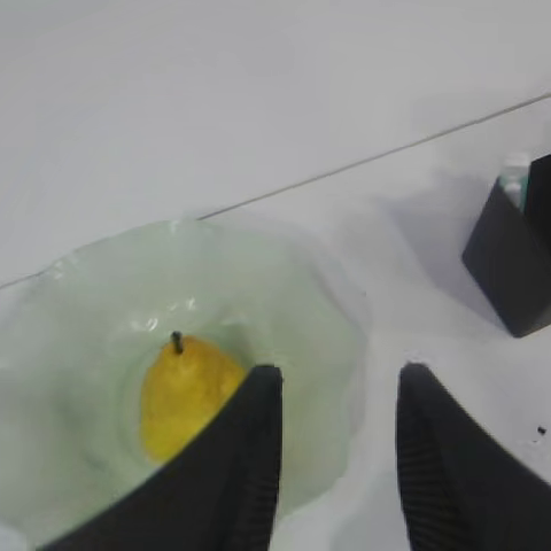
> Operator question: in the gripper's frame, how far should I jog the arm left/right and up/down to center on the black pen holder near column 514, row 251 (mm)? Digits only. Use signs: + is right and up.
[109, -48]
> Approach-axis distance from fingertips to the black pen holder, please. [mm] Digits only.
222
